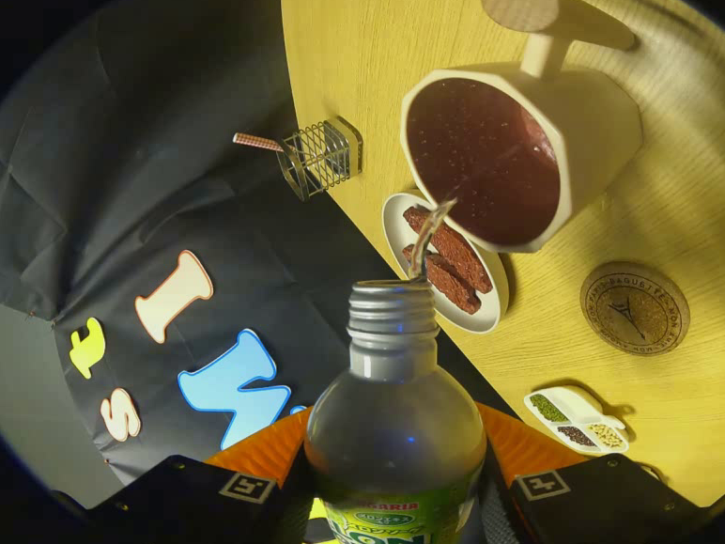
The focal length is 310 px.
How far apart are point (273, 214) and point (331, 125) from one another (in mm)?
399

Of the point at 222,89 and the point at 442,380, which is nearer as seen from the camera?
the point at 442,380

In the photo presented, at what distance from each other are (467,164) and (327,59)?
35.3 cm

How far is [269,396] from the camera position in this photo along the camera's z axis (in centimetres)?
57.8

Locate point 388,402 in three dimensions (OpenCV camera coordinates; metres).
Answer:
(0.007, 0.045, 0.086)

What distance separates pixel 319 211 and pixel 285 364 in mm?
411

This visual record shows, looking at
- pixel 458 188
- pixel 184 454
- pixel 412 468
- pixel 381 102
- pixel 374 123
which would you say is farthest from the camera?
pixel 184 454

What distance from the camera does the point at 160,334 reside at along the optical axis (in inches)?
26.42

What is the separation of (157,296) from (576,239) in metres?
0.903

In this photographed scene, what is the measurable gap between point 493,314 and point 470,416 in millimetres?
222

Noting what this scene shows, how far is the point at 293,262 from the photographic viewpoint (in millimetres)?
691

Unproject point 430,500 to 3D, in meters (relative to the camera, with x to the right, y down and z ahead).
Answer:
(0.019, 0.084, 0.071)

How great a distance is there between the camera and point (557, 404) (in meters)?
0.277

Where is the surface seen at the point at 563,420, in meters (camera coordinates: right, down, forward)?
(0.243, 0.211, 0.279)

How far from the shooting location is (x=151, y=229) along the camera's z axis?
0.806 metres

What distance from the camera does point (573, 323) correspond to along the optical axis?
0.210 metres

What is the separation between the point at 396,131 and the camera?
0.297 m

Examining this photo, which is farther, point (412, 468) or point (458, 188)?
point (458, 188)

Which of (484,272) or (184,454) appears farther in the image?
(184,454)

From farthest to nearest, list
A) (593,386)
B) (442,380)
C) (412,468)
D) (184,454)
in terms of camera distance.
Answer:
(184,454) > (593,386) > (442,380) > (412,468)

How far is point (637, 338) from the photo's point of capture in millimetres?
149

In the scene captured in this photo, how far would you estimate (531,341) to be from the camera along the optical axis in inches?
11.12

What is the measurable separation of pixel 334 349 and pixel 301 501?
53.5cm
